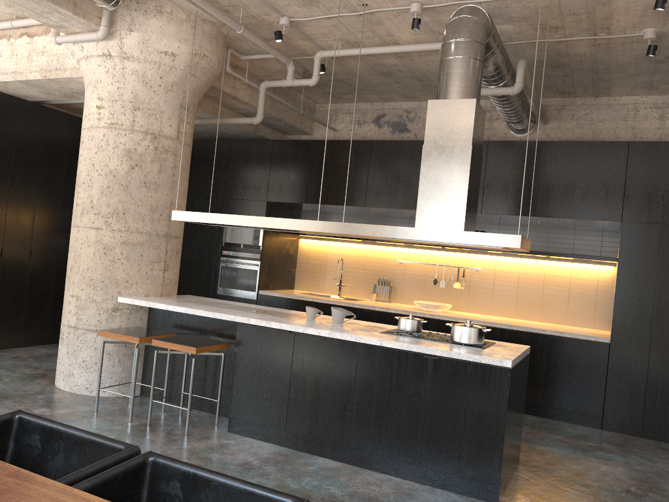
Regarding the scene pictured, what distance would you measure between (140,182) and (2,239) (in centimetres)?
256

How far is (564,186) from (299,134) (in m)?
4.15

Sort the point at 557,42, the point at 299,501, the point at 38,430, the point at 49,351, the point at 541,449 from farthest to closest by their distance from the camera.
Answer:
the point at 49,351, the point at 557,42, the point at 541,449, the point at 38,430, the point at 299,501

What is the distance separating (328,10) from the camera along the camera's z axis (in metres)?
5.42

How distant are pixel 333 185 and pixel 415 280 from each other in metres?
1.76

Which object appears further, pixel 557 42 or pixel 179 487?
pixel 557 42

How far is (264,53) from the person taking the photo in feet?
21.0

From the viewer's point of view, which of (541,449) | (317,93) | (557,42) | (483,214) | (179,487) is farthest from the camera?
(317,93)

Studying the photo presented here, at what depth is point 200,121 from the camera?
6910 mm

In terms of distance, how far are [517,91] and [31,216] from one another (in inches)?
230

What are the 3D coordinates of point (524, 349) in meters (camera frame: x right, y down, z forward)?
(1.46, 0.76, 4.45)

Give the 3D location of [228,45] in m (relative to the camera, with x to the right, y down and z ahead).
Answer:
(-1.13, -2.21, 6.23)

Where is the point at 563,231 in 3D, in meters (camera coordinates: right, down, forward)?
(2.86, -0.24, 7.23)

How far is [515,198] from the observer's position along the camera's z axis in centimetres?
651

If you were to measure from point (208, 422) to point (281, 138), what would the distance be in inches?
203

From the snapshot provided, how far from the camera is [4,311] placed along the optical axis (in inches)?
274

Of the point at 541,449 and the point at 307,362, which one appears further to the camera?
the point at 541,449

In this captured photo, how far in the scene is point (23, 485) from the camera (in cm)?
170

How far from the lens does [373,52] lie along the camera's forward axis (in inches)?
236

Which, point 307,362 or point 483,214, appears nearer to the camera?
point 307,362

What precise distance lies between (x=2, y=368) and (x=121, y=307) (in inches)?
68.5

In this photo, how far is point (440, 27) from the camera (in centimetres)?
553

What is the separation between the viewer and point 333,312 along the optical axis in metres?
4.89
